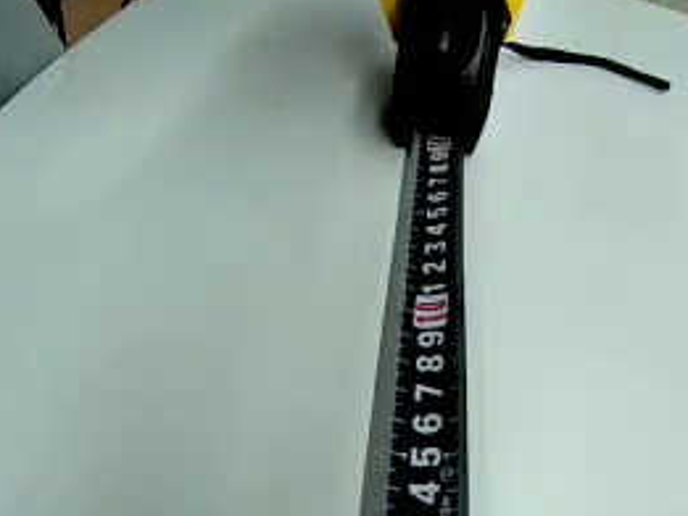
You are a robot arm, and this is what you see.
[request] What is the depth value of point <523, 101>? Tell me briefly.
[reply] From the lens, point <523, 101> is about 29.6 cm away.
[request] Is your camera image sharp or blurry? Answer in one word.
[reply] Blurry
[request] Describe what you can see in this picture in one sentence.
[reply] A tape measure with a black and yellow body and a black strap lies on a white surface, with its black tape pulled out towards the camera and showing white numbers.
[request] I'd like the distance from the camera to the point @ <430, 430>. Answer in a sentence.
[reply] From the viewpoint of this photo, the point @ <430, 430> is 14.3 cm away.
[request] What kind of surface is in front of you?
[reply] It is a smooth, plain white surface with a curved edge, like a tabletop.
